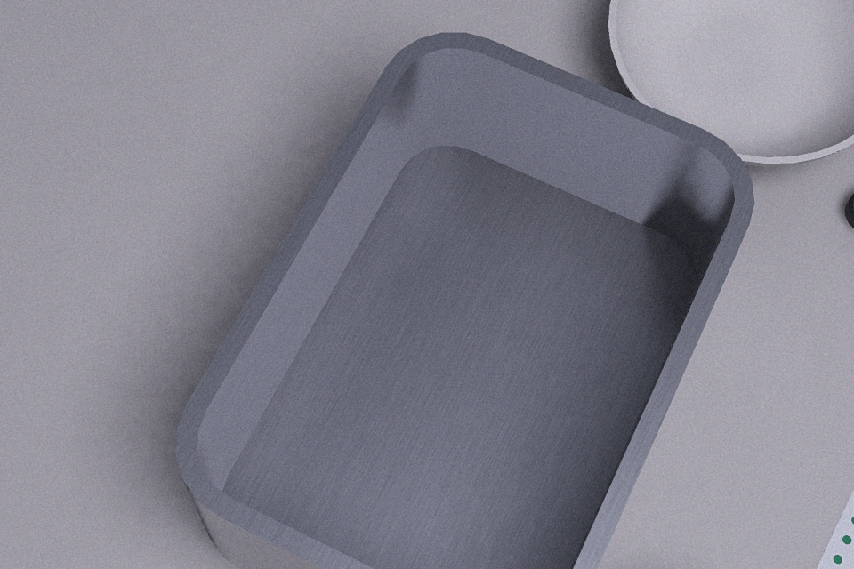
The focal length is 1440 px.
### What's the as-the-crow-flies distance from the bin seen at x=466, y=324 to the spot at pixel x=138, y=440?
approx. 0.139 m

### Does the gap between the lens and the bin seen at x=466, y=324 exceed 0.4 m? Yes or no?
yes

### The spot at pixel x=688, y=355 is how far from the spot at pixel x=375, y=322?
approx. 0.140 m

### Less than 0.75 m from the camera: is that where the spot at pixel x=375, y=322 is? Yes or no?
yes

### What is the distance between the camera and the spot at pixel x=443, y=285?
approx. 0.594 m

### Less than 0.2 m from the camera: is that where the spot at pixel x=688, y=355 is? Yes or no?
no

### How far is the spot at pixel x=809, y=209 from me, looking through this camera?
approx. 0.616 m

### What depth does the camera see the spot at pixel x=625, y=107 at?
approx. 0.543 m

